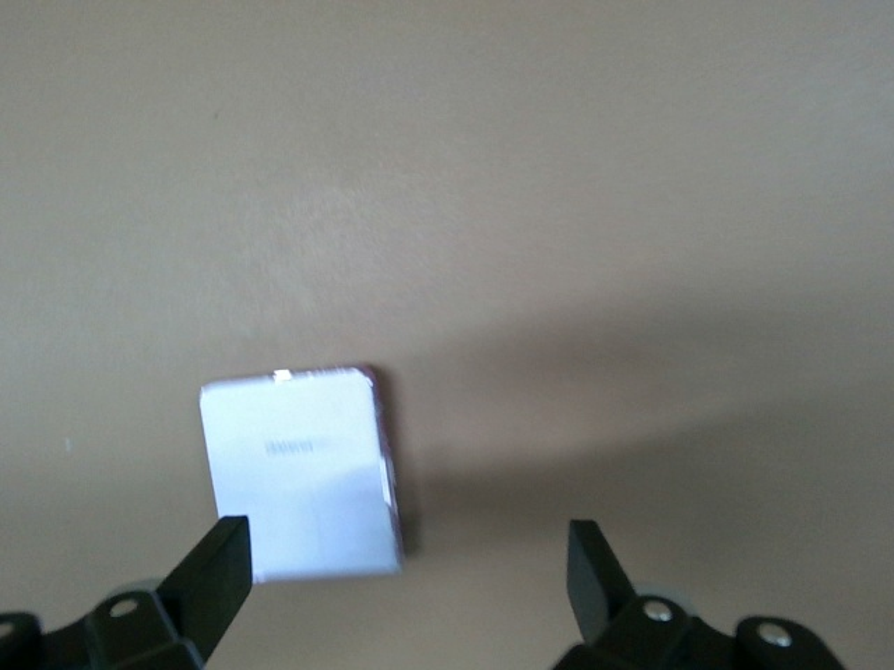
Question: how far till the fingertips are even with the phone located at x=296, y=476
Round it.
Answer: about 2 inches

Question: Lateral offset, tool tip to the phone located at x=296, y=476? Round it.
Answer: left: 2 inches

